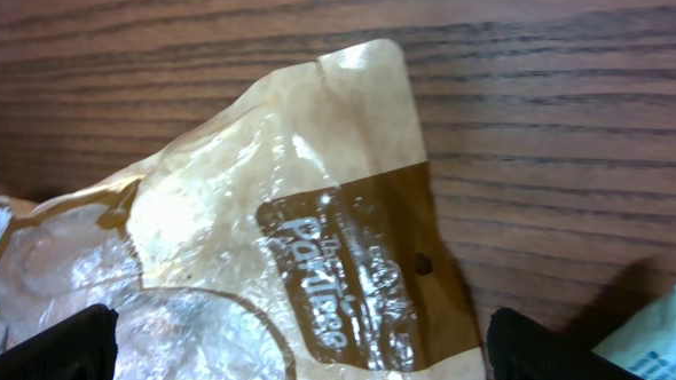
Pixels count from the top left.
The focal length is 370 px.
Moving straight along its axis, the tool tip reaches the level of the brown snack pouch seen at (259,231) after 1.7in.
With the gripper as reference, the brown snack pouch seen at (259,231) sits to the left.
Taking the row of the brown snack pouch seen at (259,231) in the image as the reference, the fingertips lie below it.
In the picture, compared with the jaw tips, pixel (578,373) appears lower.
